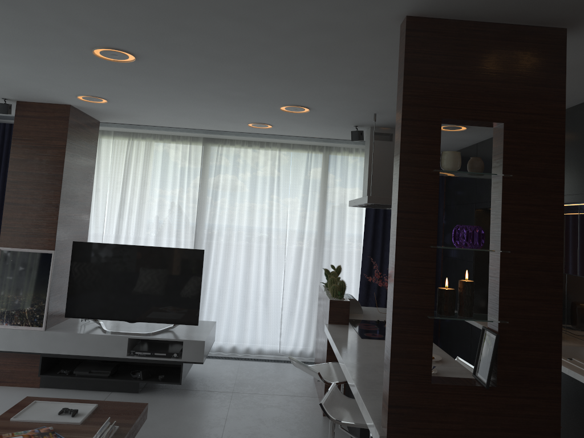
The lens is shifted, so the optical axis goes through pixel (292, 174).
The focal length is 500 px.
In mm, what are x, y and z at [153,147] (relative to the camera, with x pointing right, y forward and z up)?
(-1705, 6211, 328)

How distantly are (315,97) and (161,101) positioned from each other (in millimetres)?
1384

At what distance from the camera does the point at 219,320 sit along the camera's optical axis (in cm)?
597

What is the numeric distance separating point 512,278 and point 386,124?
104 inches

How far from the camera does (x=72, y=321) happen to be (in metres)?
4.87

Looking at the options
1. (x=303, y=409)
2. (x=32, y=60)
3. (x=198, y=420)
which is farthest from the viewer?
(x=303, y=409)

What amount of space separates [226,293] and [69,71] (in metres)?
3.38

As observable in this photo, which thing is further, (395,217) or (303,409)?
(303,409)

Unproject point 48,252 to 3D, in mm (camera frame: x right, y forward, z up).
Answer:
(-2198, 4541, -706)

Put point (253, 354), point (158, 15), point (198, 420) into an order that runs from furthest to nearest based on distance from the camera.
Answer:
point (253, 354), point (198, 420), point (158, 15)

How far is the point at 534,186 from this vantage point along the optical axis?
7.16 ft

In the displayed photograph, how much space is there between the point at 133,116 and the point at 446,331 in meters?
4.16

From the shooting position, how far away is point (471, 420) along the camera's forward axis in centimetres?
208

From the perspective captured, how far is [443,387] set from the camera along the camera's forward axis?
209 centimetres

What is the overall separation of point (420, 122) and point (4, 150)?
216 inches

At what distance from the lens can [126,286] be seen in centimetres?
470

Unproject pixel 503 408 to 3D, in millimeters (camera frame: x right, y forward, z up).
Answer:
(878, 2093, -972)

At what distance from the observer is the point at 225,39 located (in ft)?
8.82

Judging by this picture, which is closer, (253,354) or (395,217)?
(395,217)

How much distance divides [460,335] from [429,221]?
12.1 ft

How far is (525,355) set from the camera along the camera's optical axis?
2.12 meters

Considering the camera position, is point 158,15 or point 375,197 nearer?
point 158,15

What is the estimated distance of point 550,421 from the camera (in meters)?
2.09
